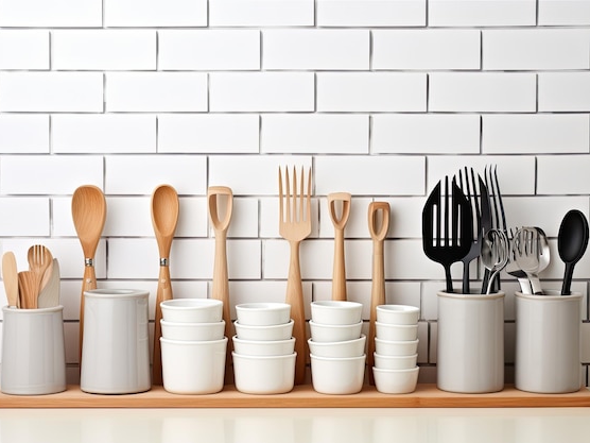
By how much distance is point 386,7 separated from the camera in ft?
4.92

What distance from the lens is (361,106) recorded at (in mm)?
1501

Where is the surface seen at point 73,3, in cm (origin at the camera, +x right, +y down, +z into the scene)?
(-41, -40, 150)

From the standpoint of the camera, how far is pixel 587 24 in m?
1.51

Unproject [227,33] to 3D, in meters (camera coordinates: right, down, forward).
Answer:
(-0.12, -0.35, 1.50)

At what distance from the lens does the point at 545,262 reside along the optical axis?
1.44 meters

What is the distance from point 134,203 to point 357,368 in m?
0.51

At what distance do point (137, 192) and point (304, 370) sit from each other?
45cm

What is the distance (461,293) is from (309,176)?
34 cm

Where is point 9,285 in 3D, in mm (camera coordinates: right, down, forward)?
(-487, 108, 1379)

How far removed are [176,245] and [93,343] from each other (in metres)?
0.25

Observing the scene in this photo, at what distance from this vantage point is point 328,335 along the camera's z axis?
1.37 metres

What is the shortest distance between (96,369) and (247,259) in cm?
34

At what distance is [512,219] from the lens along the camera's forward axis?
151 cm

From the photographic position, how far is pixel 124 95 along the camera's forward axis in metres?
1.50

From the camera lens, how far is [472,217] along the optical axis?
4.71 ft

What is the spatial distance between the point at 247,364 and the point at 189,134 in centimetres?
44

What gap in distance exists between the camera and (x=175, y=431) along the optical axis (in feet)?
4.02
